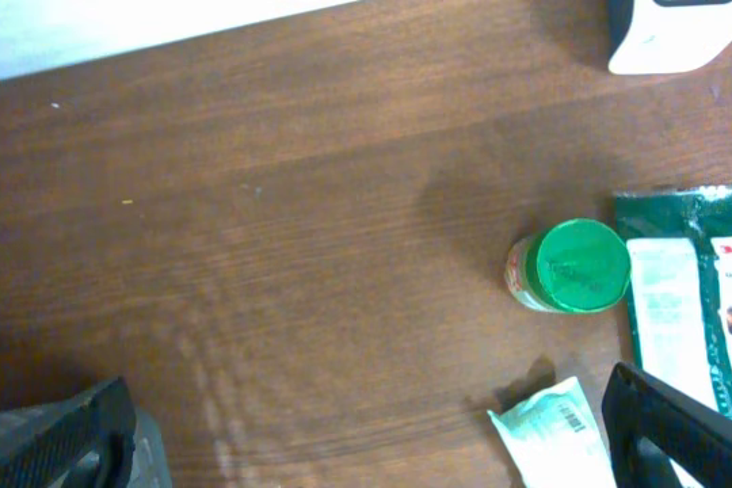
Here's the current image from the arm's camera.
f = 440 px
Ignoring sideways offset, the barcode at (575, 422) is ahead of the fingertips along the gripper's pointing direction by 17 centimeters.
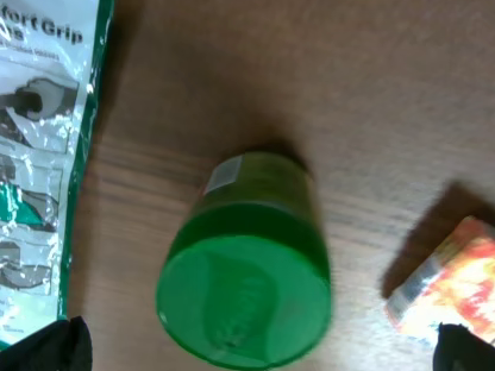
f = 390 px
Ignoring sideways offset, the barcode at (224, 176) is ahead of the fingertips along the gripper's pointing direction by 9 centimeters.
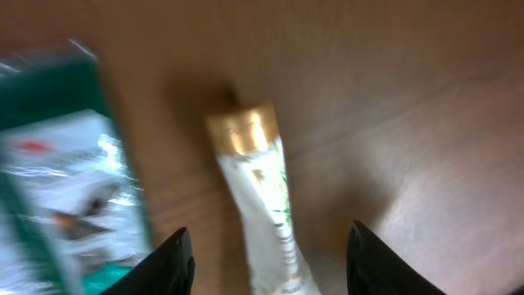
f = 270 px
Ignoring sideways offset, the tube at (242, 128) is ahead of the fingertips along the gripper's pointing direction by 9 centimeters.
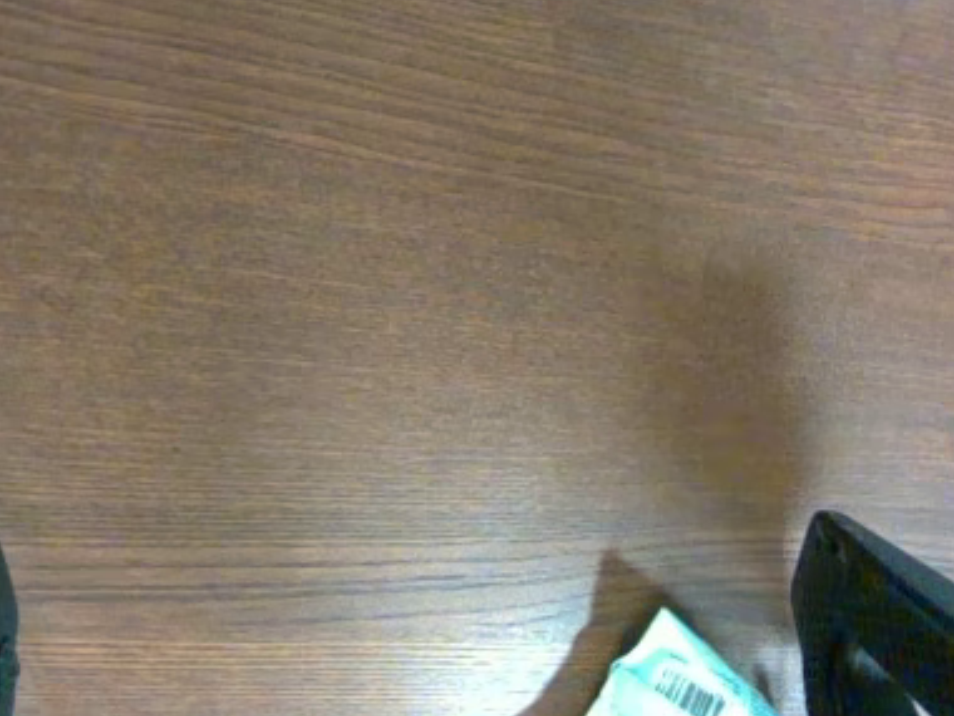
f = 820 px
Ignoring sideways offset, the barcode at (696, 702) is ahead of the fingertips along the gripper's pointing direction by 14 centimeters.
